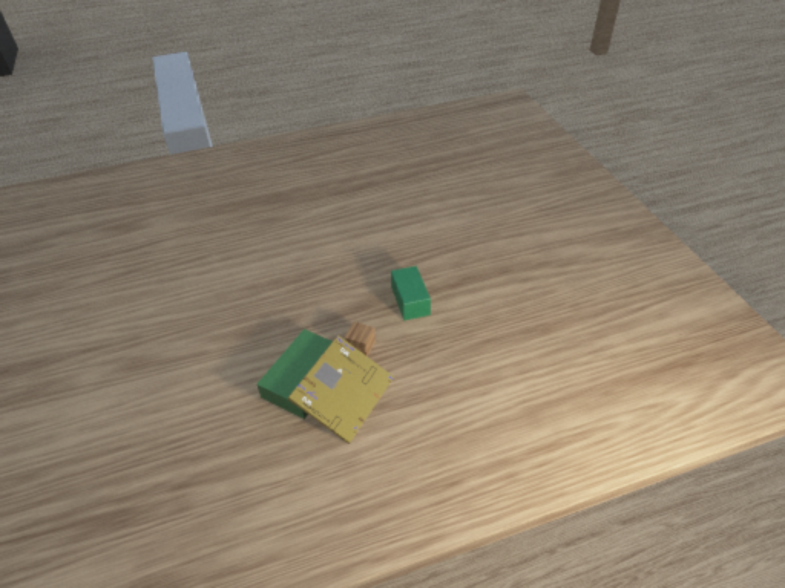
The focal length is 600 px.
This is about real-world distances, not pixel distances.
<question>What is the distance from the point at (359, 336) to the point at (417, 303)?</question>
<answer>103 mm.</answer>
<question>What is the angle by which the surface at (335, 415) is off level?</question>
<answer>24 deg.</answer>
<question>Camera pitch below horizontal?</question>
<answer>46 deg.</answer>
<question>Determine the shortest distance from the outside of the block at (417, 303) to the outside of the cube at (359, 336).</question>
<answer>57 mm.</answer>
